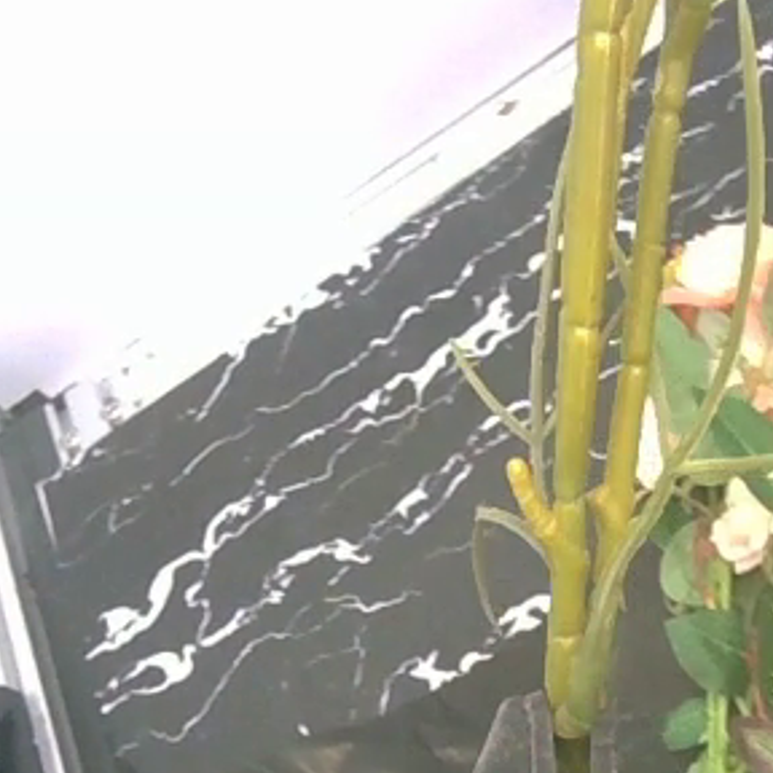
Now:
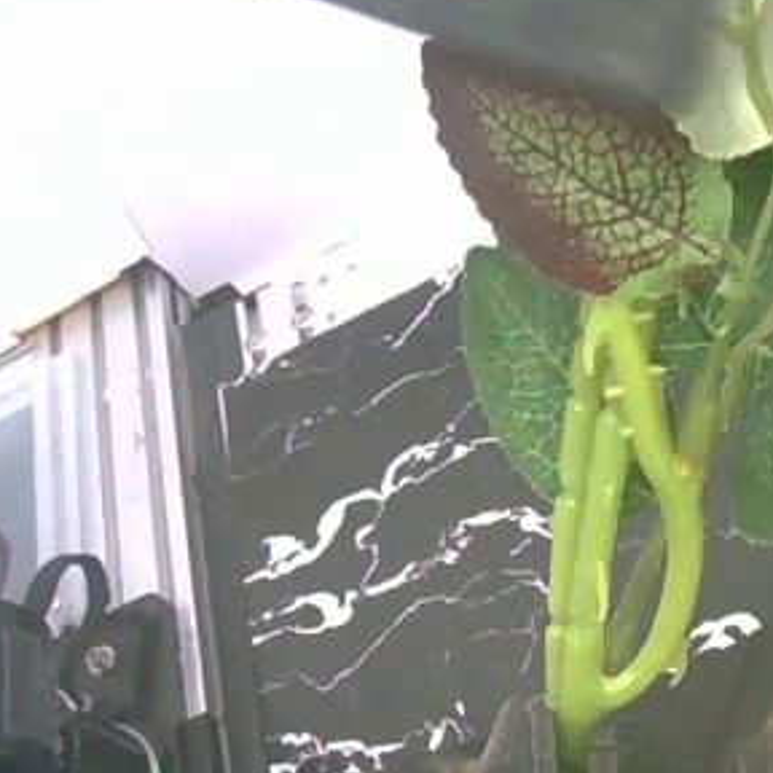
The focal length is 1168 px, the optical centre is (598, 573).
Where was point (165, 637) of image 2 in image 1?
[18, 727]
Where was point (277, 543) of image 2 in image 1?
[113, 616]
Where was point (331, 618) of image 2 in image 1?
[173, 674]
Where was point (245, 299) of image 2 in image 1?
[53, 401]
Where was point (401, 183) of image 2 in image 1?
[185, 272]
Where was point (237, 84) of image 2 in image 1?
[11, 201]
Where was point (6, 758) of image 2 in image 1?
out of view
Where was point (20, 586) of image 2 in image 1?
out of view
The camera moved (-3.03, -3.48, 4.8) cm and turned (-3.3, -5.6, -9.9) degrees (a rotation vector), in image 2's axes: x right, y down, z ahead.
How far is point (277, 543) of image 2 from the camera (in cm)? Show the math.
Match in image 1: (113, 616)
Lens distortion: small
With the camera's turn undone = (113, 616) rotated by (3.3, 5.6, 9.9) degrees = (246, 477)
Parallax in y = 477 - 543 = -66 px
Pixels from centre = 477 - 573 = -96 px
Depth = (focal length · move down - pixels from centre · move ahead) / parallax = (1168 · (-3.48) - (-96) · 4.8) / (-66) = (-4064.64 - (-460.8)) / (-66) = -3603.84 / (-66) = 54.6 cm
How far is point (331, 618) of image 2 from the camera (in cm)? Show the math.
Match in image 1: (173, 674)
Lens distortion: small
With the camera's turn undone = (173, 674) rotated by (3.3, 5.6, 9.9) degrees = (293, 542)
Parallax in y = 542 - 618 = -76 px
Pixels from centre = 542 - 573 = -31 px
Depth = (focal length · move down - pixels from centre · move ahead) / parallax = (1168 · (-3.48) - (-31) · 4.8) / (-76) = (-4064.64 - (-148.8)) / (-76) = -3915.84 / (-76) = 51.5 cm
